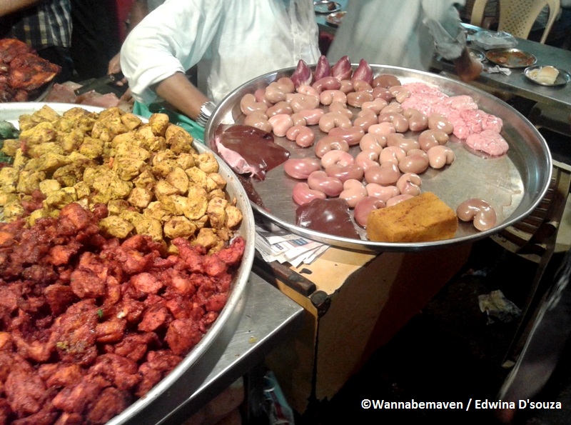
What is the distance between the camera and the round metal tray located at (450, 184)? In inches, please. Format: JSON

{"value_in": 41.9}

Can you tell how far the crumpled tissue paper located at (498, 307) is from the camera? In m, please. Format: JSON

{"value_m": 1.400}

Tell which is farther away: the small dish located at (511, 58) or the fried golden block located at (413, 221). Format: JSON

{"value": "small dish"}

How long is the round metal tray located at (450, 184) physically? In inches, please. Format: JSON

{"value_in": 25.5}

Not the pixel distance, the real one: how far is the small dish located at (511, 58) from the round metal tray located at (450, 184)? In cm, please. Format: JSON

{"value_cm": 113.3}

